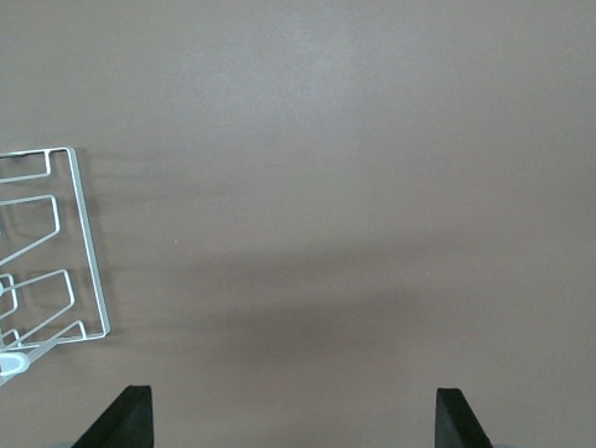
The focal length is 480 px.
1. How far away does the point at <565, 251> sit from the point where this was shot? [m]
roughly 0.562 m
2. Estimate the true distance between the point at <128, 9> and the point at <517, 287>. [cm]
roughly 55.2 cm
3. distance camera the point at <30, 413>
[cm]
roughly 61.7 cm
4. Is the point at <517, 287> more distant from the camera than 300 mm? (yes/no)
yes
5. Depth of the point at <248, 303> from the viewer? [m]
roughly 0.585 m
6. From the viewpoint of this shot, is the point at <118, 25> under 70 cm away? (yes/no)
yes
